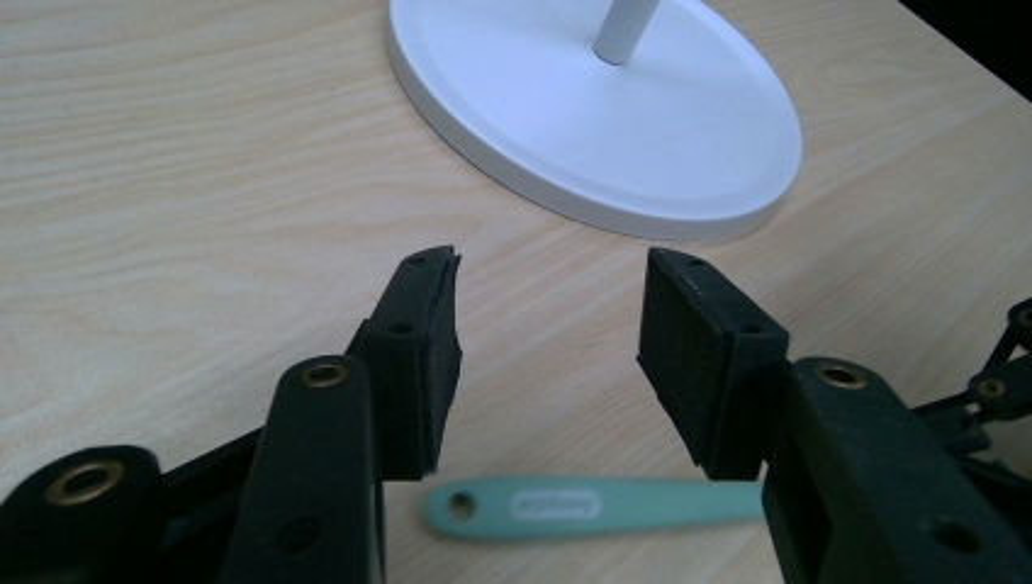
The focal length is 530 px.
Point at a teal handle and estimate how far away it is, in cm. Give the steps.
Position in the image: (507, 507)
Opposite edges: (593, 478), (593, 534)
Apparent size = 534 - 478 = 56 px
True size ≈ 1.4 cm
Distance = focal length * true size / apparent size = 530 * 1.4 / 56 = 13.2 cm
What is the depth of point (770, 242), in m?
0.231
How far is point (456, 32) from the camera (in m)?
0.226
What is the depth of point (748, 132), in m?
0.253
